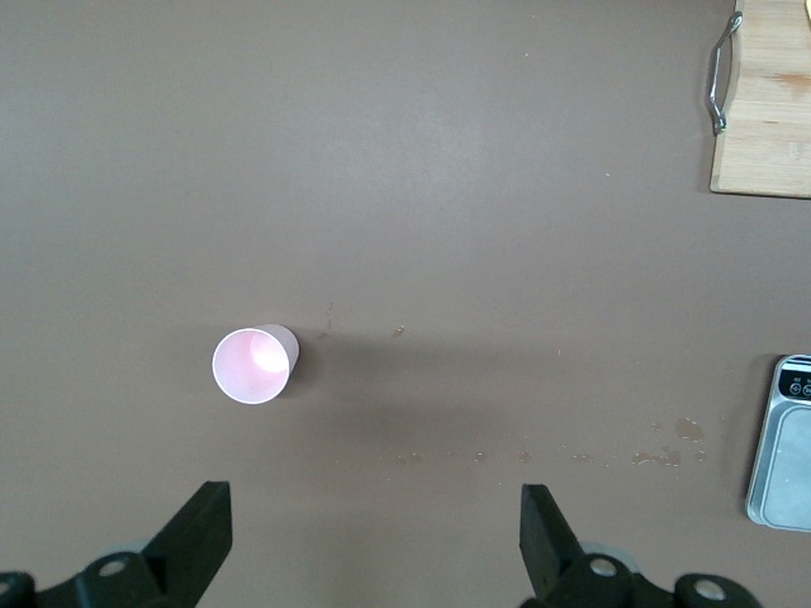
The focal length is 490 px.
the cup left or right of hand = left
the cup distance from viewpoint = 557 millimetres
